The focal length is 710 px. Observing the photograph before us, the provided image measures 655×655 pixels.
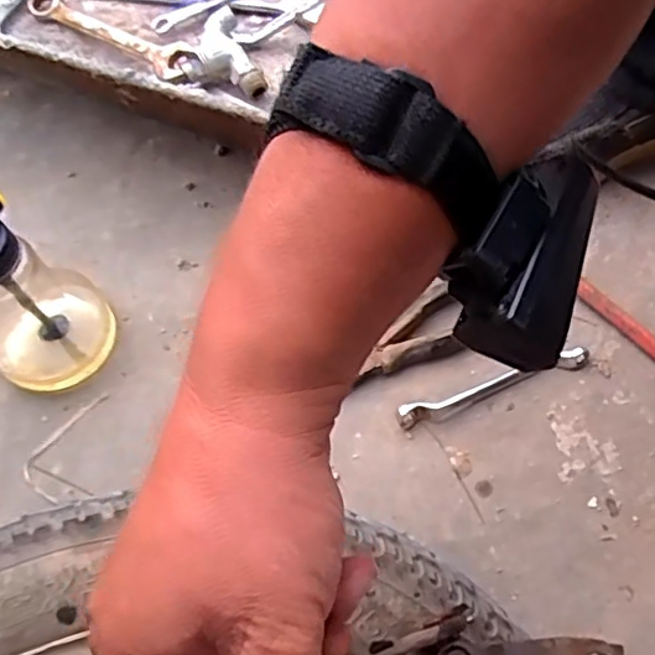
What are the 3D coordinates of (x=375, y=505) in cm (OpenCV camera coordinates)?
(3.1, 11.0, 43.5)

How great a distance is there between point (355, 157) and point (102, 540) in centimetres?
23.6

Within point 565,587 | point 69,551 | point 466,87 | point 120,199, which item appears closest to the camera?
point 466,87

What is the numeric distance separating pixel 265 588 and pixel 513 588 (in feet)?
0.885

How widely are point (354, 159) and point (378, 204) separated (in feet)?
0.046

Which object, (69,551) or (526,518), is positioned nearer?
(69,551)

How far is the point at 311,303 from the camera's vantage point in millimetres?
201

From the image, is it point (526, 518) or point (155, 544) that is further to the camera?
point (526, 518)

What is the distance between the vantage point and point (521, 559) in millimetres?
425

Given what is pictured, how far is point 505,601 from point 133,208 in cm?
38.5

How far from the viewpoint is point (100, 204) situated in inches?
22.29

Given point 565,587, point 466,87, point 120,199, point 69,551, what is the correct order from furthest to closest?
point 120,199
point 565,587
point 69,551
point 466,87

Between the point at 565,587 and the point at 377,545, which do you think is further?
the point at 565,587

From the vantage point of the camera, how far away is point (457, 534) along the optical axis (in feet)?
1.407

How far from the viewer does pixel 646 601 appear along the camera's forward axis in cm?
40.6

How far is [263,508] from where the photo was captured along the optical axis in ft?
0.655

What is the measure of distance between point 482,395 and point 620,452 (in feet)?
0.322

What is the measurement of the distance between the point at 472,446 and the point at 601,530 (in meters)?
0.096

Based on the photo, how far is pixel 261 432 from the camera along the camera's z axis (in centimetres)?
20.3

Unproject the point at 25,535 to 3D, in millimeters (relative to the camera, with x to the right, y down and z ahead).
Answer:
(-137, 96, 346)

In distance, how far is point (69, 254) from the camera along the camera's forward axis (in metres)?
0.554

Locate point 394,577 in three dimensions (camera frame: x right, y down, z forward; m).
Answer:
(0.033, 0.121, 0.341)

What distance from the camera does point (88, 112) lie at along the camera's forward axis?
24.00 inches
